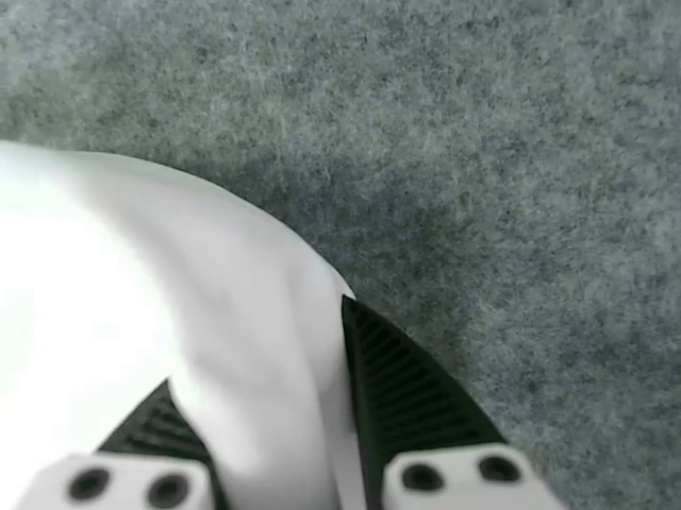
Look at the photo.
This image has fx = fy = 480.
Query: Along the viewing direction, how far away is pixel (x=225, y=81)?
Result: ~0.141 metres
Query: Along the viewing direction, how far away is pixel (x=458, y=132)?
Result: ~0.136 metres
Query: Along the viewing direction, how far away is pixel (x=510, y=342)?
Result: ~0.143 metres
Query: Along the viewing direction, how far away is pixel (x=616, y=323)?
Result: ~0.138 metres
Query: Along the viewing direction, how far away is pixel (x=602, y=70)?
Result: ~0.129 metres
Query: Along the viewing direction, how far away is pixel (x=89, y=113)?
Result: ~0.144 metres
